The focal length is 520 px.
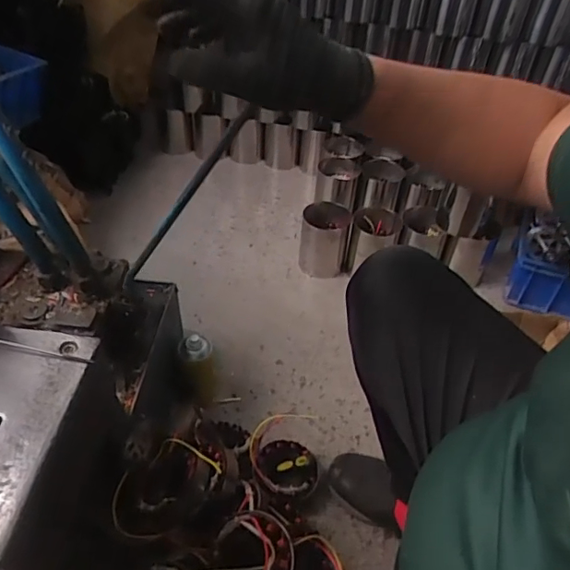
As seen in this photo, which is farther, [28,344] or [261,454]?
[261,454]

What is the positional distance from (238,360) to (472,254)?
24.51 inches

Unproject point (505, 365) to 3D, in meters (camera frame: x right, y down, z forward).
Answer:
(0.255, 0.093, 0.597)

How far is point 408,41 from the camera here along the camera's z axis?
1478 mm

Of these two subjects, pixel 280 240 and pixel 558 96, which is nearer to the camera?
pixel 558 96

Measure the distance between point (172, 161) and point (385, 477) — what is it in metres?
1.237

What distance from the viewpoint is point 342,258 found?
4.274ft

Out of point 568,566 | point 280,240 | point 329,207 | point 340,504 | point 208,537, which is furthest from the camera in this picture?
point 280,240

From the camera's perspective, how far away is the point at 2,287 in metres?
0.772

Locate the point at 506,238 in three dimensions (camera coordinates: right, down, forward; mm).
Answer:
(618, -130, 1439)

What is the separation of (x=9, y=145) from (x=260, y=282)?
0.795 m

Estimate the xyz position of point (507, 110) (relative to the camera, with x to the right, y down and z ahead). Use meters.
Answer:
(0.203, -0.160, 0.472)

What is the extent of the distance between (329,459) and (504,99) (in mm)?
716

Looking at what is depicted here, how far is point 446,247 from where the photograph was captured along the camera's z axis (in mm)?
1243

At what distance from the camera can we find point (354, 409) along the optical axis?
105.1 centimetres

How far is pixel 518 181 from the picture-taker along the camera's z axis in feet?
1.666

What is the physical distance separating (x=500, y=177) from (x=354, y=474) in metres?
0.586

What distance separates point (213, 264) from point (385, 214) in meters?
0.457

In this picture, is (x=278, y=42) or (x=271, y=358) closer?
(x=278, y=42)

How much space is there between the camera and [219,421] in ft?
3.244

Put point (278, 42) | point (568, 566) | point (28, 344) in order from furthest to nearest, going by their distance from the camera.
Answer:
1. point (28, 344)
2. point (278, 42)
3. point (568, 566)

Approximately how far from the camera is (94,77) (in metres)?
1.530

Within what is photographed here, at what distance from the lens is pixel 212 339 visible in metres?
1.175
